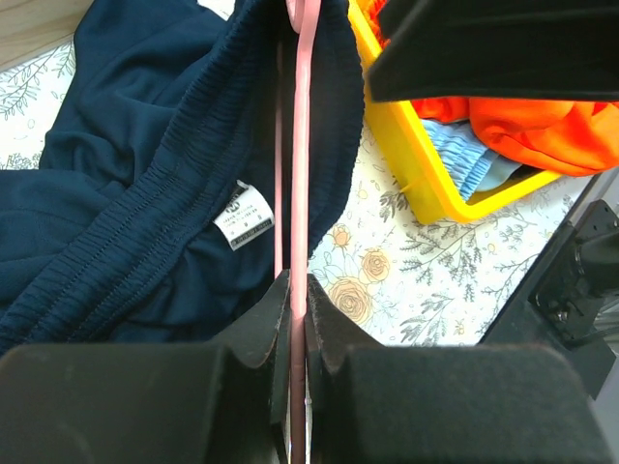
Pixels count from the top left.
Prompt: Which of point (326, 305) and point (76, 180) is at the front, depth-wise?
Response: Point (326, 305)

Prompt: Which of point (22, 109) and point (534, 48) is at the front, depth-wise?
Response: Point (534, 48)

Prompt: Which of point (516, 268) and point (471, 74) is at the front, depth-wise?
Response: Point (471, 74)

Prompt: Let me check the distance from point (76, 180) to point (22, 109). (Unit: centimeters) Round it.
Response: Around 9 centimeters

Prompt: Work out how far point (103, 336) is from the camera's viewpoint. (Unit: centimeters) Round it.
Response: Around 20 centimeters

